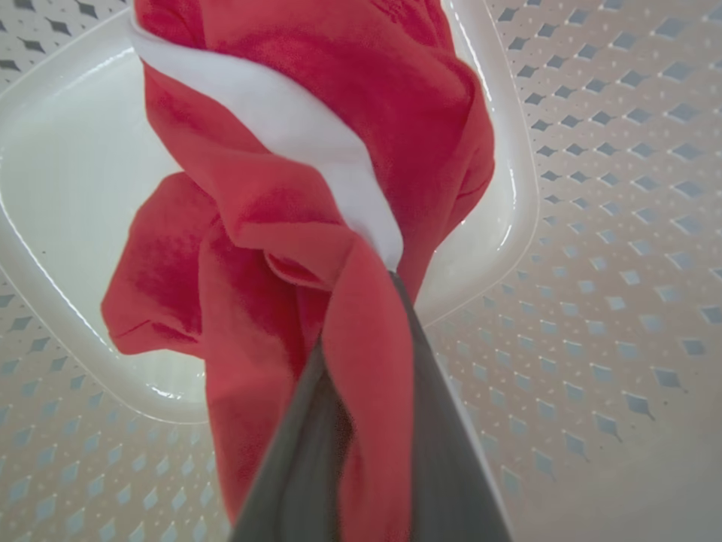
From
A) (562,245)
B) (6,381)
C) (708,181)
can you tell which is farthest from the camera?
(562,245)

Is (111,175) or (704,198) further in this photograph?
(111,175)

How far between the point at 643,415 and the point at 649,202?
0.276 ft

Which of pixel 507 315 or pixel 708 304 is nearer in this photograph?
pixel 708 304

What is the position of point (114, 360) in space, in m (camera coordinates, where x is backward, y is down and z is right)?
(-0.201, 0.047, -0.129)

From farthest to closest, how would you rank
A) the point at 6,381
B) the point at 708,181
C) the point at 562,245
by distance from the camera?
1. the point at 562,245
2. the point at 6,381
3. the point at 708,181

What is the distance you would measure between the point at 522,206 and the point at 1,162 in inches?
10.05

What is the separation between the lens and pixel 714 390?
11.6 cm

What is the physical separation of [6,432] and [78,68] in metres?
0.15

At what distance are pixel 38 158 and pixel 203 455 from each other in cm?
16.4

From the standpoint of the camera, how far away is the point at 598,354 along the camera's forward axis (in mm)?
151

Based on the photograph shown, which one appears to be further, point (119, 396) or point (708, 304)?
point (119, 396)

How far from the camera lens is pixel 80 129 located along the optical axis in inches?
7.04

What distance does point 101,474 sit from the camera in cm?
16.7

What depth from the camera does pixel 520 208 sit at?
0.682 feet

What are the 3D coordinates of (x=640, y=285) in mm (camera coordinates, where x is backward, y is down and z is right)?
(-152, 6, 120)

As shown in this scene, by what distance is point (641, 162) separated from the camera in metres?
0.14

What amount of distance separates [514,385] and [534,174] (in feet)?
0.37

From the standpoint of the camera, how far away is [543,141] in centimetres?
18.3

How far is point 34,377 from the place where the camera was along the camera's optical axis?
16.3cm

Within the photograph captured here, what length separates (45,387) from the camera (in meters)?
0.17

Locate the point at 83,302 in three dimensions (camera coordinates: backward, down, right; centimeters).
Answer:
(-19.4, 1.6, -14.2)

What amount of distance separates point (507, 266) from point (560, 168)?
61 mm
